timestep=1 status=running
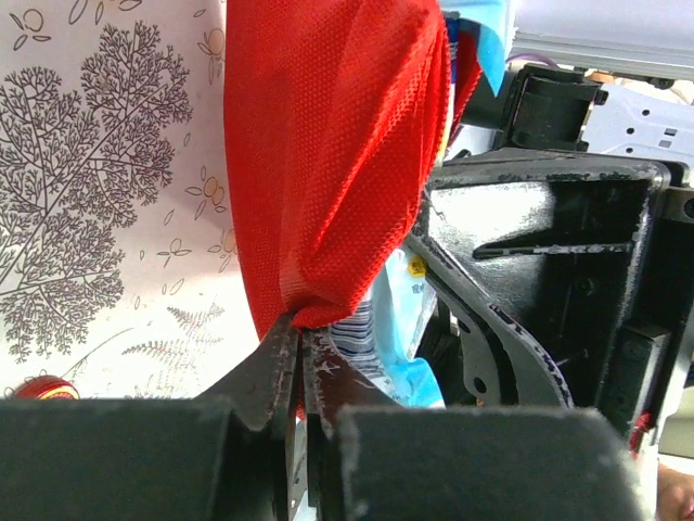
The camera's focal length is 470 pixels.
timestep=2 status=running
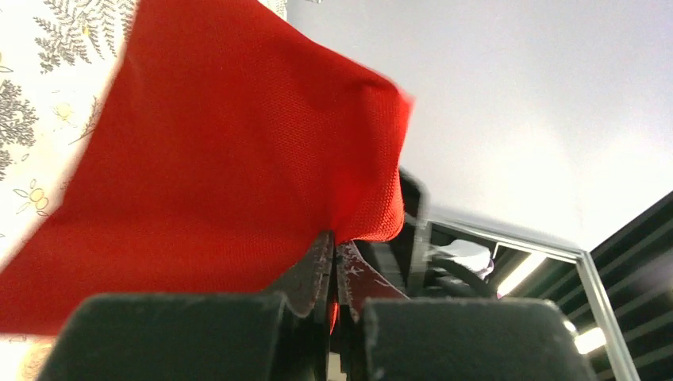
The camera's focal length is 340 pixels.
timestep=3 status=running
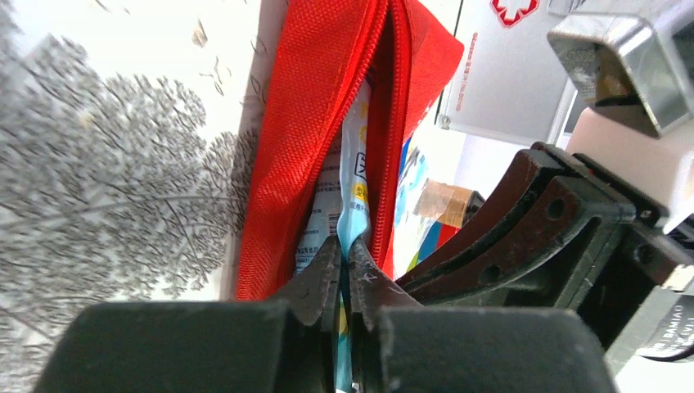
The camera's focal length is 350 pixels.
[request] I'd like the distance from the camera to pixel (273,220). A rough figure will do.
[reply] 0.13 m
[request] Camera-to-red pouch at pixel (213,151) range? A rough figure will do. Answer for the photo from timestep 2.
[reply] 0.16 m
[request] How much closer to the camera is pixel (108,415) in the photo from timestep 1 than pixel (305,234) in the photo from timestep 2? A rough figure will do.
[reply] 0.12 m
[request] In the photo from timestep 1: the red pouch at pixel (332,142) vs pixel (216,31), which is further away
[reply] pixel (216,31)
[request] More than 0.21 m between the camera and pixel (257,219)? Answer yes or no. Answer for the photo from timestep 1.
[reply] no
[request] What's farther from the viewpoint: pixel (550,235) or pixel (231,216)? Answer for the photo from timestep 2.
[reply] pixel (550,235)
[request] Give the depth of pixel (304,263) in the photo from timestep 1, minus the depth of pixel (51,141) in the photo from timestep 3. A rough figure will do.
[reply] 0.05 m
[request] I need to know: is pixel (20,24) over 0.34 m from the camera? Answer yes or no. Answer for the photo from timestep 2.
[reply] no
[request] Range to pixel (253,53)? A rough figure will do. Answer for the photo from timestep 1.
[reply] 0.14 m
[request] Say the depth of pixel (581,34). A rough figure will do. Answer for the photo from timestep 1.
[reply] 0.80 m
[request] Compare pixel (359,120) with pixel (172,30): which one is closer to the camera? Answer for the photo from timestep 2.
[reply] pixel (359,120)
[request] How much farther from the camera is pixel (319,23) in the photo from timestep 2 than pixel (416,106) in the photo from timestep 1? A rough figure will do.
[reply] 0.58 m
